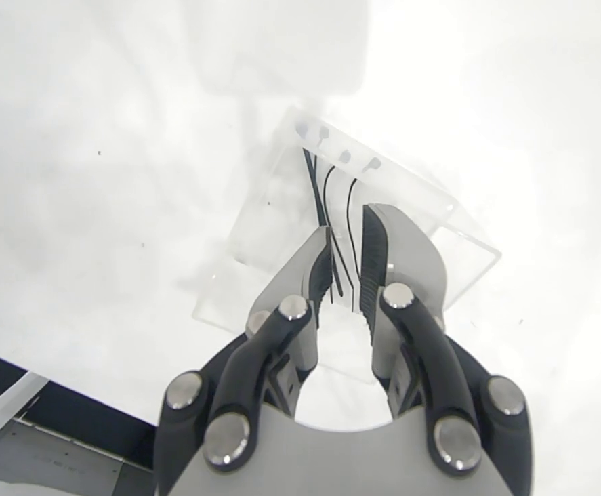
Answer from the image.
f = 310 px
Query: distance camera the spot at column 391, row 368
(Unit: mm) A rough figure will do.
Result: The spot at column 391, row 368 sits about 86 mm away.
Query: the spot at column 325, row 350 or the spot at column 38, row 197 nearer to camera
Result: The spot at column 38, row 197 is nearer.
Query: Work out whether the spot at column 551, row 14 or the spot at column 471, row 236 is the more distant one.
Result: The spot at column 471, row 236 sits farther back.
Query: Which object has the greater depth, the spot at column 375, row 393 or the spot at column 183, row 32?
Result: The spot at column 375, row 393, I'd say.
